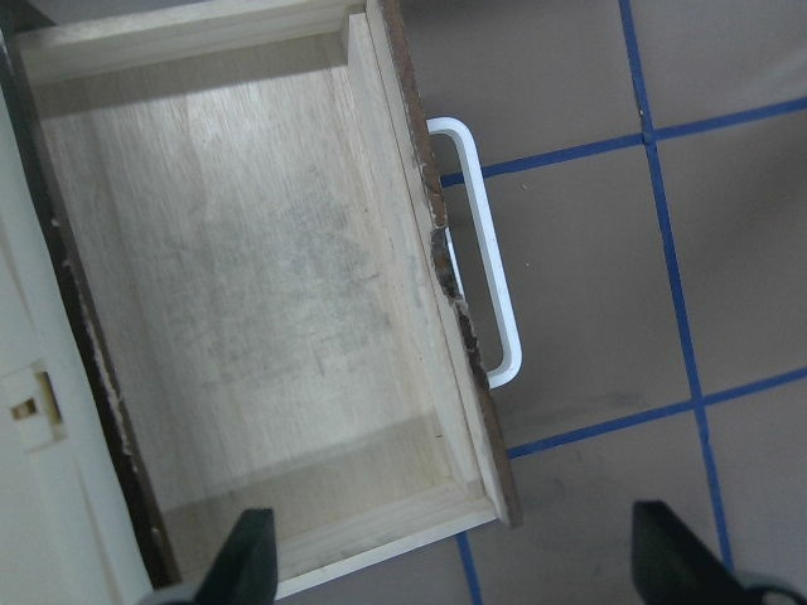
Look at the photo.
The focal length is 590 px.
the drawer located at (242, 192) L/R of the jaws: left
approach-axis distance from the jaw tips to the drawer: 20.0 centimetres
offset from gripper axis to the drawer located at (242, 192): left: 11.1 centimetres / up: 10.5 centimetres
